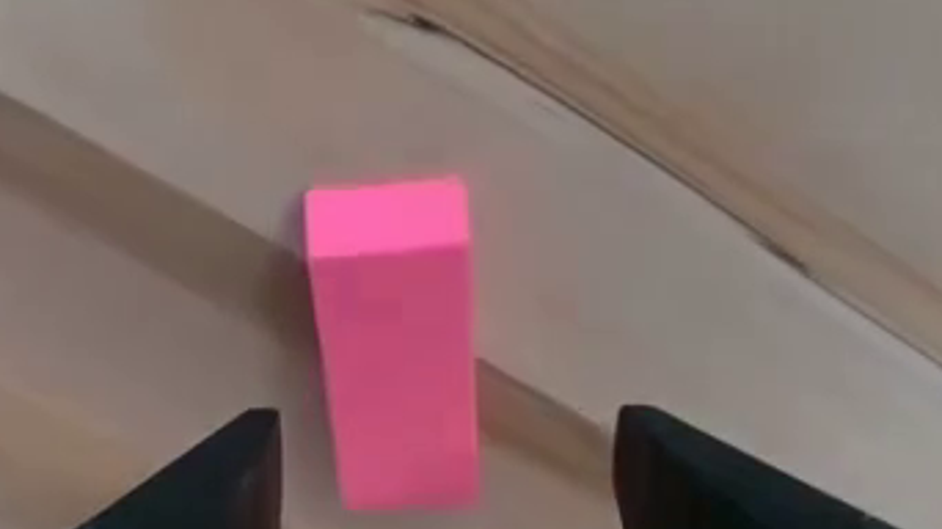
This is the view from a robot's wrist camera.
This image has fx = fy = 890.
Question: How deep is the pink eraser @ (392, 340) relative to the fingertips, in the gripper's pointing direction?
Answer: About 0.013 m

